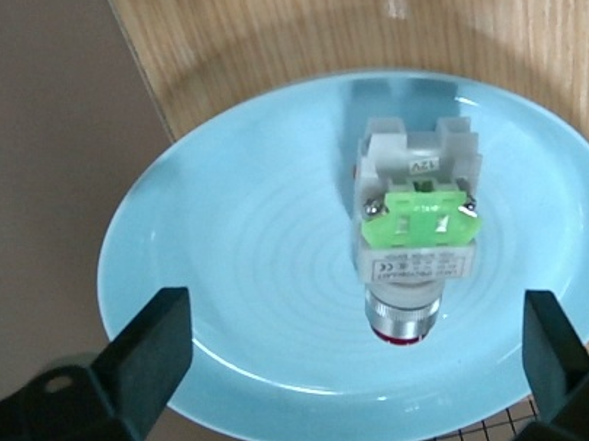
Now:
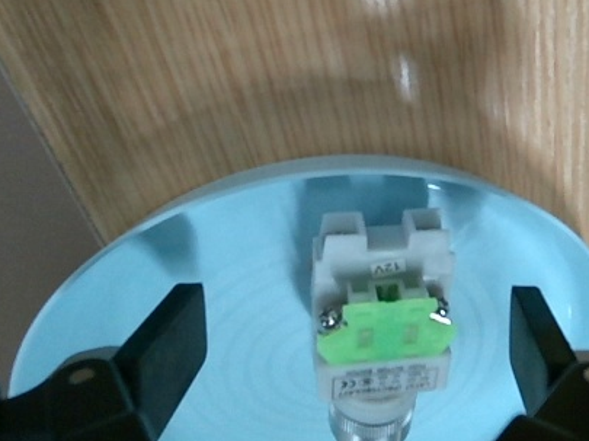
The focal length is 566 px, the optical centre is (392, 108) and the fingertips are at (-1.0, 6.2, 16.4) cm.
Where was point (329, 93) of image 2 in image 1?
[376, 12]
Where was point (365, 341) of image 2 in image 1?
[403, 227]
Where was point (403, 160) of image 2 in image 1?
[438, 74]
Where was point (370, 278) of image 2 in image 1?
[408, 174]
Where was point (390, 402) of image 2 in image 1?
[421, 287]
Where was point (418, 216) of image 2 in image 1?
[450, 123]
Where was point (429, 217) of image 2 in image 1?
[460, 124]
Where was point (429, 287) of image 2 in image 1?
[459, 183]
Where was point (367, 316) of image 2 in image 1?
[405, 204]
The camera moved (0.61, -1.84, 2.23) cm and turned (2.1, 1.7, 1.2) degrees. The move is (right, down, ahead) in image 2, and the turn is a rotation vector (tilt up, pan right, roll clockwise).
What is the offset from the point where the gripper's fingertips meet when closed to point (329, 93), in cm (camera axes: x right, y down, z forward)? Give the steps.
In image 1: (376, 12)
Lens distortion: small
Corrected for the turn = (376, 12) rotated by (-2.1, -1.7, -1.2) degrees = (358, 34)
Disparity in y = 34 - 93 = -59 px
Pixels from centre = 34 - 108 = -74 px
Depth = (focal length · move down - pixels from centre · move ahead) / disparity = (566 · (-1.84) - (-74) · 2.23) / (-59) = (-1041.44 - (-165.02)) / (-59) = -876.42 / (-59) = 14.9 cm
Right of the camera = (x - centre x) · depth / focal length = (329 - 392) · 14.9 / 566 = -1.7 cm
Down from the camera = (y - centre y) · depth / focal length = (93 - 108) · 14.9 / 566 = -0.4 cm
Offset = (right, down, depth) - fingertips = (-1.7, -0.4, 14.9) - (-1.0, 6.2, 16.4) = (-0.7, -6.6, -1.5) cm
Between the fingers? no
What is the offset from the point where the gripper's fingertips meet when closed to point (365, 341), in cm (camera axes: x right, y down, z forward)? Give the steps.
In image 1: (403, 227)
Lens distortion: small
Corrected for the turn = (403, 227) rotated by (-2.1, -1.7, -1.2) degrees = (389, 249)
Disparity in y = 249 - 341 = -92 px
Pixels from centre = 249 - 108 = 141 px
Depth = (focal length · move down - pixels from centre · move ahead) / disparity = (566 · (-1.84) - 141 · 2.23) / (-92) = (-1041.44 - 314.43) / (-92) = -1355.87 / (-92) = 14.7 cm
Right of the camera = (x - centre x) · depth / focal length = (365 - 392) · 14.7 / 566 = -0.7 cm
Down from the camera = (y - centre y) · depth / focal length = (341 - 108) · 14.7 / 566 = 6.1 cm
Offset = (right, down, depth) - fingertips = (-0.7, 6.1, 14.7) - (-1.0, 6.2, 16.4) = (0.3, -0.1, -1.7) cm
Between the fingers? yes
